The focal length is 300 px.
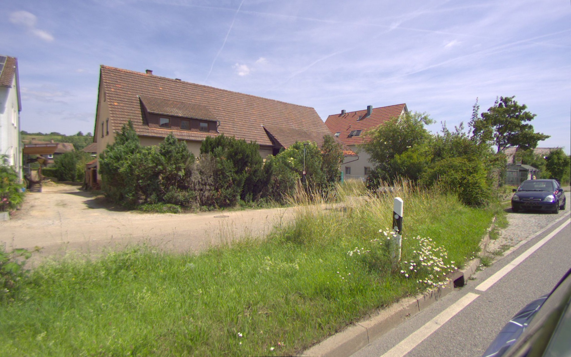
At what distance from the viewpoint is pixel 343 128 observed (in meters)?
49.1

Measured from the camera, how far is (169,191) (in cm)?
1557

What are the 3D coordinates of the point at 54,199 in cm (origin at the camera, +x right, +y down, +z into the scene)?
(-1494, 156, 1940)

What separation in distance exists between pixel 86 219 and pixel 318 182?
1389 centimetres

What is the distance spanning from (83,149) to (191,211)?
190ft

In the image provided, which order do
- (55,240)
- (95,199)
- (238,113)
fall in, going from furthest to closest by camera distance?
(238,113) → (95,199) → (55,240)

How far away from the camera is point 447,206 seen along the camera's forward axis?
1007 centimetres

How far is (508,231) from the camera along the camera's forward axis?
8485 mm

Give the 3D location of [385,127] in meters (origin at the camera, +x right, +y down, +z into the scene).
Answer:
(6.00, -2.63, 17.00)

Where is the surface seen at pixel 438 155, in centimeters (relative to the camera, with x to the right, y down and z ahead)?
(765, -94, 1438)

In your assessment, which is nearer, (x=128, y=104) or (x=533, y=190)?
(x=533, y=190)

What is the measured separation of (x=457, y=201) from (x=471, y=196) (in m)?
1.37

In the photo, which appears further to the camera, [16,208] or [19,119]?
[19,119]

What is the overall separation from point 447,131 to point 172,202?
1391 centimetres

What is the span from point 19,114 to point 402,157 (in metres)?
30.0

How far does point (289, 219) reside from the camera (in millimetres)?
7074

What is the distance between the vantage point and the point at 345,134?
47.8 m

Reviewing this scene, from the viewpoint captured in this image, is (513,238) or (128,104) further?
(128,104)

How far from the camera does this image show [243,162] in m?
17.8

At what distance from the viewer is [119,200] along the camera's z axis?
54.7ft

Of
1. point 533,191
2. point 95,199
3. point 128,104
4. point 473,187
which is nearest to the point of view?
point 473,187

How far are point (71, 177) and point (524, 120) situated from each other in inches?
2268

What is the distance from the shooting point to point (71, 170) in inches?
1802
